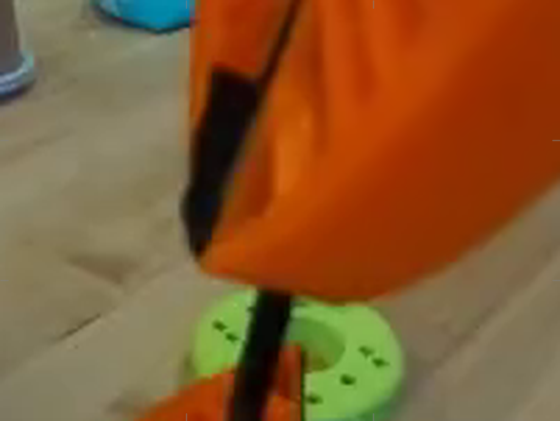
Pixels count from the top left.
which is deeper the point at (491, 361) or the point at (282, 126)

The point at (491, 361).

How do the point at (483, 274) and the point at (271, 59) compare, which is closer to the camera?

The point at (271, 59).

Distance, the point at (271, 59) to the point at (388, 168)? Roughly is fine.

3 centimetres.

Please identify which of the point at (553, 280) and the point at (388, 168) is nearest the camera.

The point at (388, 168).

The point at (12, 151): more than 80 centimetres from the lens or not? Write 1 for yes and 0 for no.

0

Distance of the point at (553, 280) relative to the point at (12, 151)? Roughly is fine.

30 centimetres.

